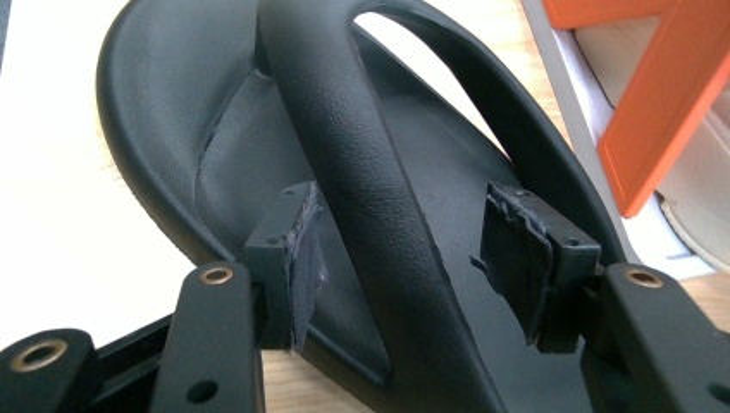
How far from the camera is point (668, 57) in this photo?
150mm

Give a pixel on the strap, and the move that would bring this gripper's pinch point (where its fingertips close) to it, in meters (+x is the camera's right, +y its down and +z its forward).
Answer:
(362, 172), offset (-0.010, -0.009, -0.036)

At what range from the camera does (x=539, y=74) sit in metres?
0.207

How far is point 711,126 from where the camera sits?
15.6 cm

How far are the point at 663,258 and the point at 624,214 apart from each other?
0.093ft

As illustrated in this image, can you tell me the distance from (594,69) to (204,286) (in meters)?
0.228

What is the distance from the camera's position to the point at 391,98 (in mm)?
185

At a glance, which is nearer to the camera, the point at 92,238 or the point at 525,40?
the point at 92,238

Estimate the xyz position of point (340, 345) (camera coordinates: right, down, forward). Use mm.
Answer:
(-7, 38, 103)

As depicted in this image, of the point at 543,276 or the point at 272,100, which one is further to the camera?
the point at 272,100

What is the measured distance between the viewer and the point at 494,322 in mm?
154

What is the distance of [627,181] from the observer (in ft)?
0.556

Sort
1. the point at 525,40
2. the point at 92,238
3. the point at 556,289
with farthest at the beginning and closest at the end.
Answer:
the point at 525,40
the point at 92,238
the point at 556,289

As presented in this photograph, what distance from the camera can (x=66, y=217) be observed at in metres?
0.131

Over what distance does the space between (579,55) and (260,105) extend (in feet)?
0.579

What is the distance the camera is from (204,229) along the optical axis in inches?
4.66

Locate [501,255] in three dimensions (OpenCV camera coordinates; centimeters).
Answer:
(3.6, 1.3, 9.7)

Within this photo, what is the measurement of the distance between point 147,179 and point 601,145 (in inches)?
7.80
